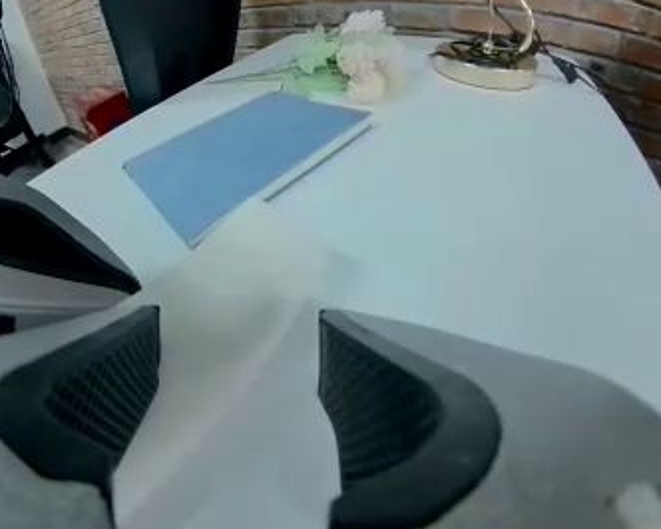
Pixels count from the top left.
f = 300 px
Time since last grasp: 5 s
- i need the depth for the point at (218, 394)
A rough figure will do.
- approximately 14 cm
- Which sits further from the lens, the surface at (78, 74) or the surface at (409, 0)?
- the surface at (78, 74)
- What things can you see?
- I can see a blue book, pale artificial-looking flowers, a round metallic base with a dark cord, a dark chair-like back, something red on the floor, and gripper jaws on a white table by a brick wall.
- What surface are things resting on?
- A white tabletop.
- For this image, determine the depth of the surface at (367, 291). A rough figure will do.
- approximately 18 cm
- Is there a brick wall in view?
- Yes, there is a brick wall behind the table.
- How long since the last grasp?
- It has been 5 seconds since the last grasp.
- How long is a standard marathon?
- A standard marathon is about 42.2 kilometres long.
